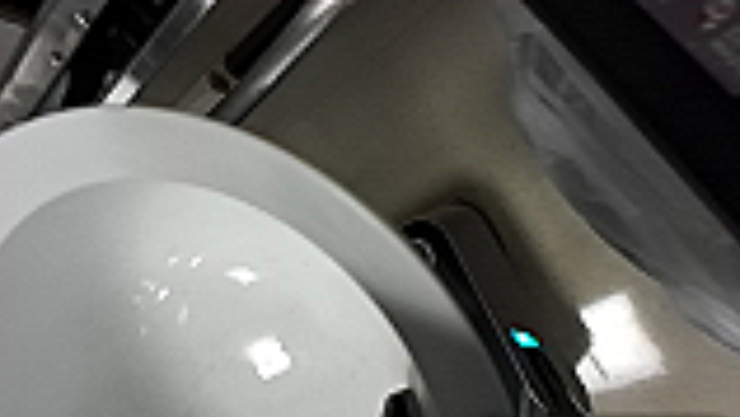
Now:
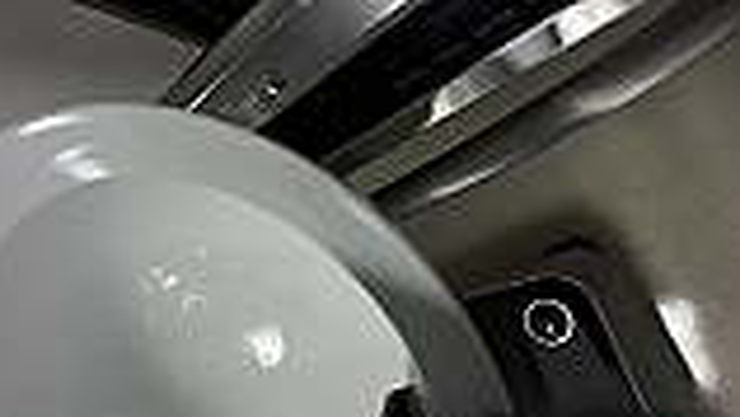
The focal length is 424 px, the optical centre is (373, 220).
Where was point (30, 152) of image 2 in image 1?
moved
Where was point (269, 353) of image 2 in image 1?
moved
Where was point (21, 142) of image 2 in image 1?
moved
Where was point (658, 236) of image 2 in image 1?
[528, 196]
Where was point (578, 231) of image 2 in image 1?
[465, 200]
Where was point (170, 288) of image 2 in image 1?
moved
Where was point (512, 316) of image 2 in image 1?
hidden
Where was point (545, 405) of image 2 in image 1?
hidden
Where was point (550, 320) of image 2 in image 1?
hidden
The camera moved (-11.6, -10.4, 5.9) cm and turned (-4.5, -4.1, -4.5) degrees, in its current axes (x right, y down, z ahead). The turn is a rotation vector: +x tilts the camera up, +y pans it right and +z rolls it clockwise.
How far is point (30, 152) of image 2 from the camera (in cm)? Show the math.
Same point in image 1: it moved, so can't triangulate
Depth by eye ≈ 12.1 cm
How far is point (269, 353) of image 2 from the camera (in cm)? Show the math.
Same point in image 1: it moved, so can't triangulate
Depth by eye ≈ 15.1 cm
